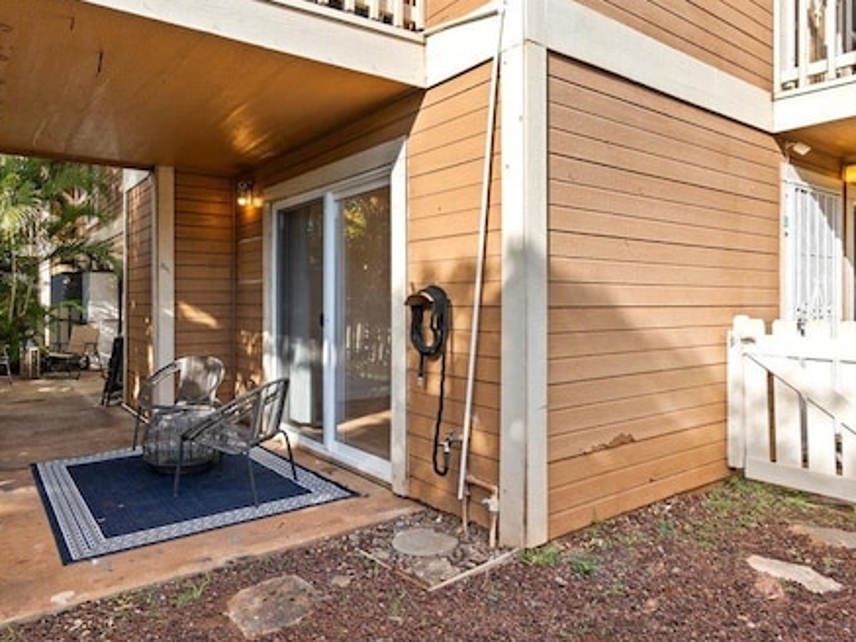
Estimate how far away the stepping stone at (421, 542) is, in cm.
318.0
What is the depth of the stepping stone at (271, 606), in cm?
255.7
